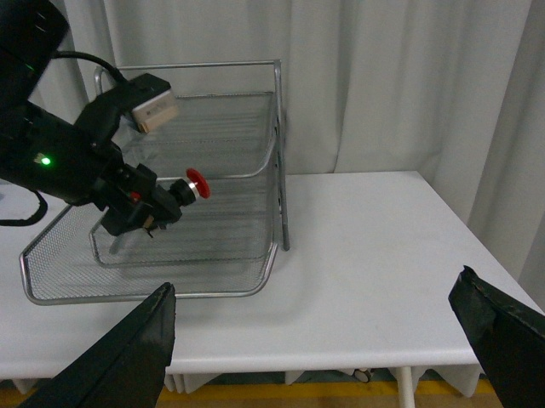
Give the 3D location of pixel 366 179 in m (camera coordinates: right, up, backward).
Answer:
(0.203, 0.062, -0.735)

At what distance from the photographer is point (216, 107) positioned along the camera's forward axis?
25.80 inches

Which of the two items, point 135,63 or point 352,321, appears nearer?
point 352,321

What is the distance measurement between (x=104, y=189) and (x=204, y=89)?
1.370 ft

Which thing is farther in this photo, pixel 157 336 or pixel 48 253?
pixel 48 253

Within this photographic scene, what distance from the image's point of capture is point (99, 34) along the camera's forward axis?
587 millimetres

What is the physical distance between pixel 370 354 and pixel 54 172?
1.158ft

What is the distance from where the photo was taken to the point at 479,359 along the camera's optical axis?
0.299ft

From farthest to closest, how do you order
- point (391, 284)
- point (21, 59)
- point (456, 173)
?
1. point (456, 173)
2. point (391, 284)
3. point (21, 59)

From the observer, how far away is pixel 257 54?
0.614 meters

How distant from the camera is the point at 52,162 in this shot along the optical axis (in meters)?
0.244

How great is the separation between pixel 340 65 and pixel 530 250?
0.561 metres

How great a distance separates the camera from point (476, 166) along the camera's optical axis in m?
0.680

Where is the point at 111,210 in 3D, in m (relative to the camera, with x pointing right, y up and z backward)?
(-0.142, -0.002, -0.297)

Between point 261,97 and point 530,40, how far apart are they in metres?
0.490

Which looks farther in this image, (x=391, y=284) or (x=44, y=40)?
(x=391, y=284)

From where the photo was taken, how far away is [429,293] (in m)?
0.452

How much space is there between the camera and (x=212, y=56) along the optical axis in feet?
1.988

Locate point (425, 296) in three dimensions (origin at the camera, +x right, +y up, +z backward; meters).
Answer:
(0.203, -0.117, -0.448)

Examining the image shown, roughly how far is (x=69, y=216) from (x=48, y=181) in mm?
164

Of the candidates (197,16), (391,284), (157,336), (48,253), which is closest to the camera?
(157,336)

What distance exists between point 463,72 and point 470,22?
0.085 metres

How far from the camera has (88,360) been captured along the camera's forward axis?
71mm
